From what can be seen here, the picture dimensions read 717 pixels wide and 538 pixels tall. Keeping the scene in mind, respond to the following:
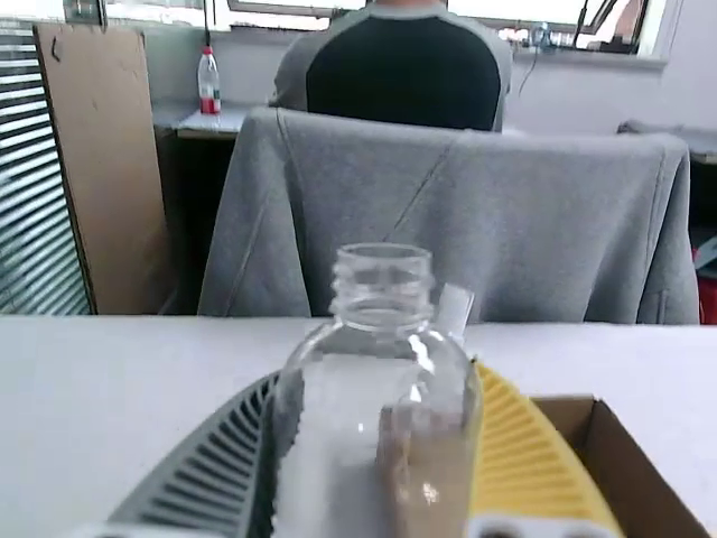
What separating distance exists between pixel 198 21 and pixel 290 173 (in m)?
1.31

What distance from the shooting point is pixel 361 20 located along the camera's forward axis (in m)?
0.74

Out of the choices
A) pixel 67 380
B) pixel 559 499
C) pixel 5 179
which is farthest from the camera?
pixel 5 179

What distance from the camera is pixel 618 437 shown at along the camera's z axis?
31.6cm

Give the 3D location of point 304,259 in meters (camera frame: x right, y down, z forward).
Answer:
(-0.058, -0.011, 0.518)

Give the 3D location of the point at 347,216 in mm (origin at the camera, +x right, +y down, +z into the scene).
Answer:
(-12, -52, 490)

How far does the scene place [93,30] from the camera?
88.3 cm

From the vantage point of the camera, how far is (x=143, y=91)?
43.05 inches

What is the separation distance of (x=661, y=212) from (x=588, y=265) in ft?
0.28

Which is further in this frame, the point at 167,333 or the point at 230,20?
the point at 230,20

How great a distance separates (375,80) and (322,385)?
2.333 feet

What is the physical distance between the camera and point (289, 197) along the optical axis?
49.1 cm

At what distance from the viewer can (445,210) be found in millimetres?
475

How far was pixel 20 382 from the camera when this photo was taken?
39.8 cm

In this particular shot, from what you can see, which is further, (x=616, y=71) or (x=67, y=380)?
(x=616, y=71)

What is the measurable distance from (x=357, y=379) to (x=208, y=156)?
54.89 inches

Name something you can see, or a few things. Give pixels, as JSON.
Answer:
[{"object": "clear open-necked bottle", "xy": [381, 380]}]

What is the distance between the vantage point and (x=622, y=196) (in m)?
0.50
